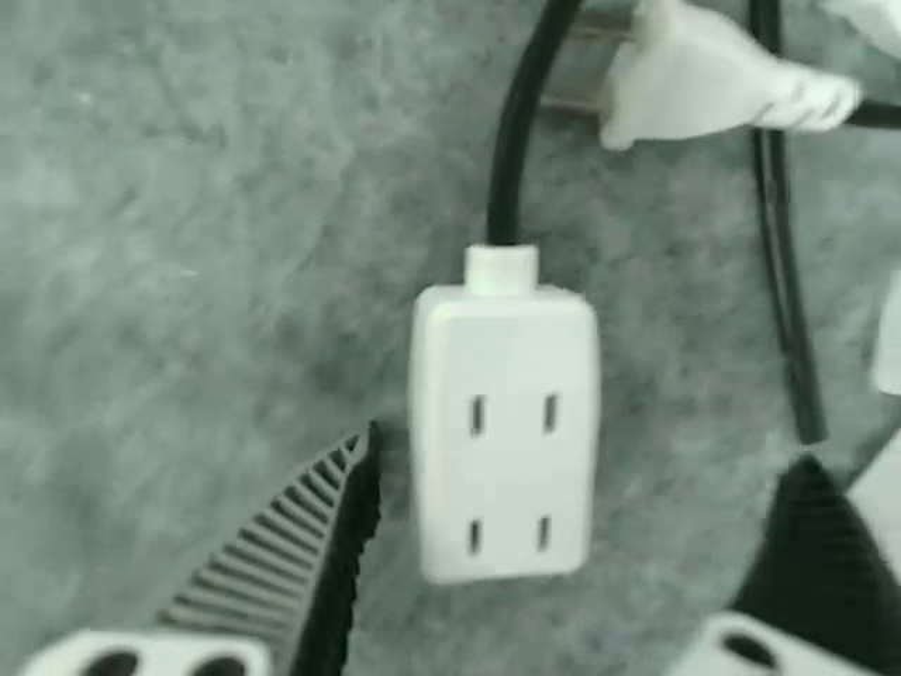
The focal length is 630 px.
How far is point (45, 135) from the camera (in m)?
0.100
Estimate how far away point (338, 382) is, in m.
0.117
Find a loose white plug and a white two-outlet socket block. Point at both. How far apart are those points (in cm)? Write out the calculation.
Loose white plug: at (690, 69), depth ≈ 10.6 cm
White two-outlet socket block: at (504, 428), depth ≈ 10.3 cm
Offset in the image plane ≈ 6.7 cm
Depth offset = 10.6 - 10.3 = 0.3 cm
Total distance = √(offset in the image plane² + depth offset²) = √(6.7² + 0.3²) = 6.7 cm
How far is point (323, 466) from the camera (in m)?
0.109
